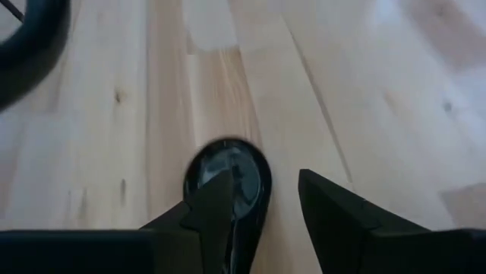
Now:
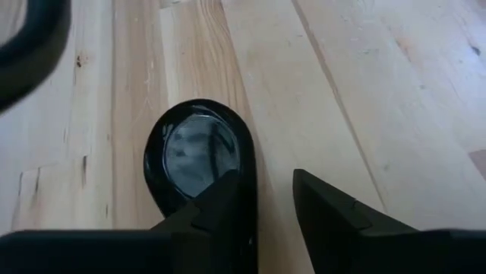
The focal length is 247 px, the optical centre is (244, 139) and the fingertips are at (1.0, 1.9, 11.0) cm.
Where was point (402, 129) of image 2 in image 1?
[387, 170]
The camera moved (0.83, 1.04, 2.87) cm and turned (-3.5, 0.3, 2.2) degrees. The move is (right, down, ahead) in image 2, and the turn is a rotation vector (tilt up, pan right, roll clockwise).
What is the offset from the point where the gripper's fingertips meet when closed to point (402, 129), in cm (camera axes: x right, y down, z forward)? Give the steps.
In image 1: (387, 170)
Lens distortion: small
Without the rotation = (387, 170) rotated by (3.5, -0.3, -2.2) degrees = (385, 149)
Disparity in y = 149 - 129 = 20 px
Pixels from centre = 149 - 139 = 10 px
Depth = (focal length * move down - pixels from centre * move ahead) / disparity = (247 * 1.04 - 10 * 2.87) / 20 = (256.88 - 28.7) / 20 = 228.18 / 20 = 11.4 cm
Right of the camera = (x - centre x) * depth / focal length = (402 - 244) * 11.4 / 247 = 7.3 cm
Down from the camera = (y - centre y) * depth / focal length = (129 - 139) * 11.4 / 247 = -0.5 cm
Offset = (right, down, depth) - fingertips = (7.3, -0.5, 11.4) - (1.0, 1.9, 11.0) = (6.3, -2.4, 0.4) cm
Between the fingers? no
